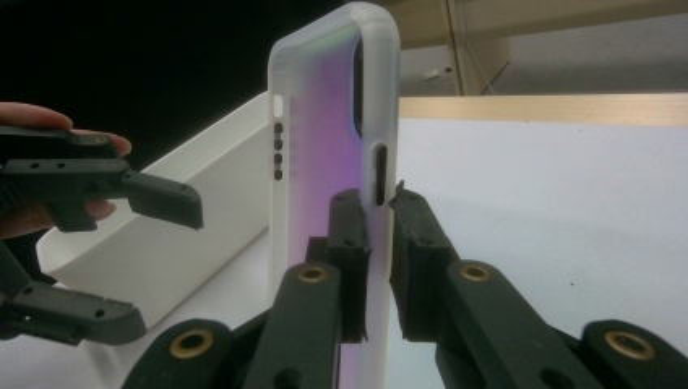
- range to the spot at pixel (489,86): 184.2 centimetres.
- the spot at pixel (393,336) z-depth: 22.3 centimetres.
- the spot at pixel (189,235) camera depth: 30.2 centimetres.
